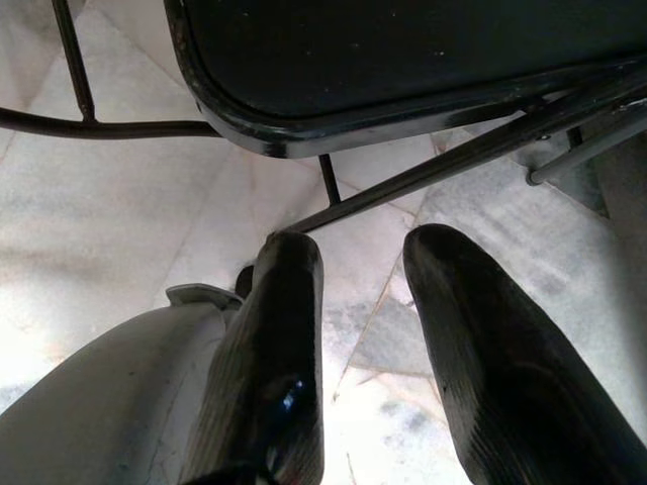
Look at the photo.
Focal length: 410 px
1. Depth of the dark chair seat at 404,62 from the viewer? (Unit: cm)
21.7 cm
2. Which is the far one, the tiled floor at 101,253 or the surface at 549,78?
the tiled floor at 101,253
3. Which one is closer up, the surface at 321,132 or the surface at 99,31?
the surface at 321,132
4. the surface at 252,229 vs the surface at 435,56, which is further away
the surface at 252,229
